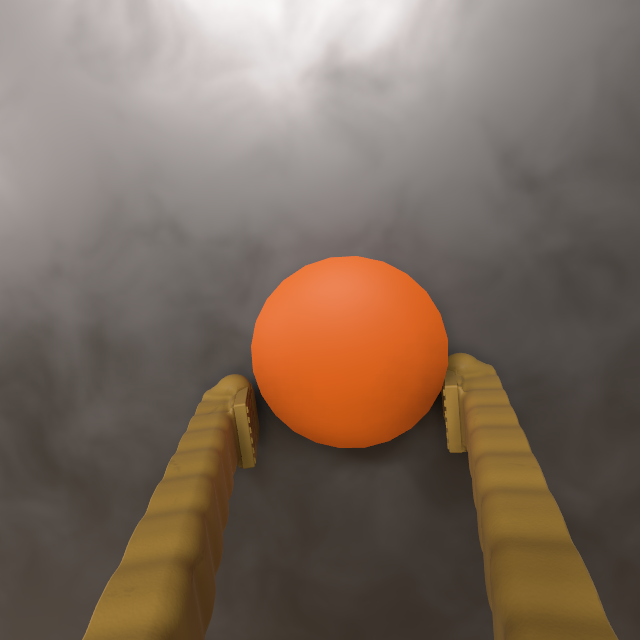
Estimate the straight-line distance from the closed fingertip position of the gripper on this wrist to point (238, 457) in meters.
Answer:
0.066

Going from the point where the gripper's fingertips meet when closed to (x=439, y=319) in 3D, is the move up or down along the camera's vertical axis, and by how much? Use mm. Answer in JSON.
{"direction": "up", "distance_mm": 45}

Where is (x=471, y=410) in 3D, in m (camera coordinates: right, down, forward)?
(0.059, 0.035, 0.163)

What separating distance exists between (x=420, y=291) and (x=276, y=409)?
0.279 ft

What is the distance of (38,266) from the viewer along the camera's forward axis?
0.236m

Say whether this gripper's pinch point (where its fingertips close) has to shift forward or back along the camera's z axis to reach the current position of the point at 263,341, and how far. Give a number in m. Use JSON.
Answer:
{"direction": "back", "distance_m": 0.041}

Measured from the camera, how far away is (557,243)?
0.213 metres

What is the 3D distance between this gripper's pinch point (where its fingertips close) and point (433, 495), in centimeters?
7.6

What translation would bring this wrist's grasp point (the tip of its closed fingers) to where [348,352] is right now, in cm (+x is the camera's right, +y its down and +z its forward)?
(-0.3, -3.1, -5.0)

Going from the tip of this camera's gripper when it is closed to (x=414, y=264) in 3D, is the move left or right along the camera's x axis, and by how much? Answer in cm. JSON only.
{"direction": "right", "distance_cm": 3.5}

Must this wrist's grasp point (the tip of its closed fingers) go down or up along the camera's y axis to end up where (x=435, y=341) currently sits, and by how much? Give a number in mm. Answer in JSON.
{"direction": "up", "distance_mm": 35}

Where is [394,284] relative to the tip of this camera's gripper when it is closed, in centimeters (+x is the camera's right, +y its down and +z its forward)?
(1.7, -6.0, -5.0)

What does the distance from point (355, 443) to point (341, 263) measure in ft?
0.273

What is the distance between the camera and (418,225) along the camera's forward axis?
0.713 feet

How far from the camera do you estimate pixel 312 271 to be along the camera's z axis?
7.20 inches

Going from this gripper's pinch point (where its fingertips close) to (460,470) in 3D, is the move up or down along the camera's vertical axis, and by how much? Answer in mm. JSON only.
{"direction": "down", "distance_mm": 41}

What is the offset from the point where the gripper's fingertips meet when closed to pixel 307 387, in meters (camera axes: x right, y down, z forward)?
(-0.021, -0.015, -0.046)

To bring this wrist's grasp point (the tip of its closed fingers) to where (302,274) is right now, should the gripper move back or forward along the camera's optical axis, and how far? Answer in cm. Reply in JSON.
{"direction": "back", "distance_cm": 4.5}

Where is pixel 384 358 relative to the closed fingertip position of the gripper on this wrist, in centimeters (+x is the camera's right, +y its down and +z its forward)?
(1.3, -2.8, -5.1)

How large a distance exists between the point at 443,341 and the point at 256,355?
0.277 feet
